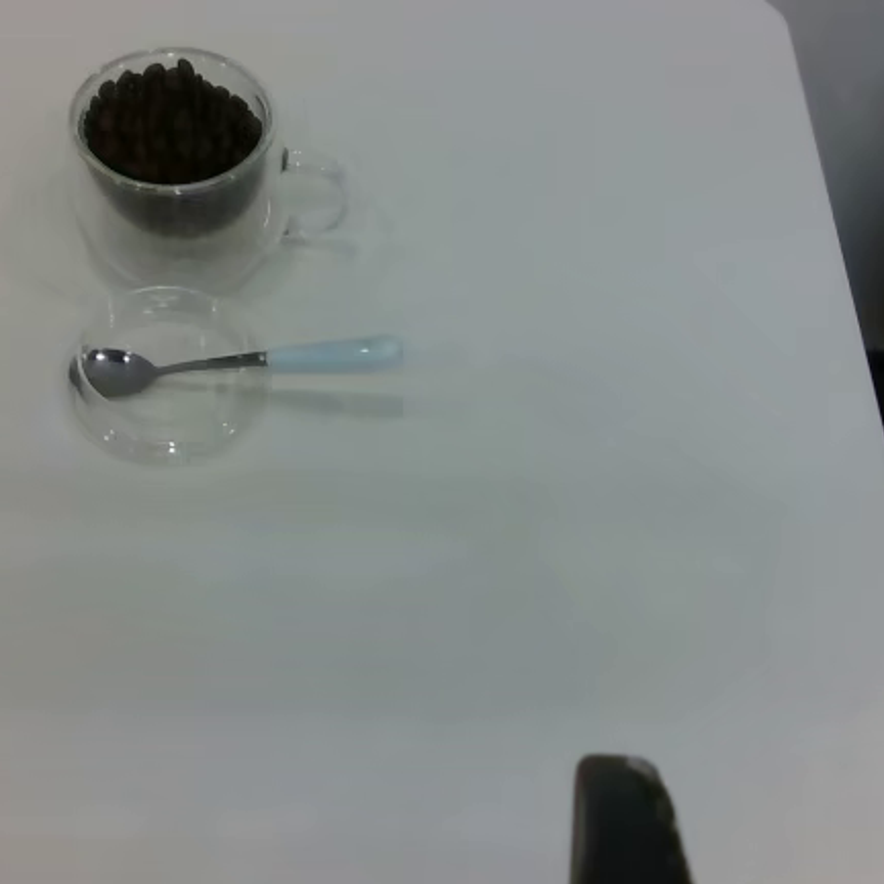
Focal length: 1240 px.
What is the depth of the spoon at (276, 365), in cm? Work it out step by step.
Physical size ~ 13.9 cm
Edges: (85, 374), (398, 360)
Size in pixels = sqrt((398 - 85)**2 + (374 - 360)**2) = 313 px
Depth = focal length * physical size / size in pixels = 1240 * 13.9 / 313 = 55.1 cm
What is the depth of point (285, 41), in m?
0.673
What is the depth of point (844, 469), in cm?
55.7
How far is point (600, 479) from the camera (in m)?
0.545
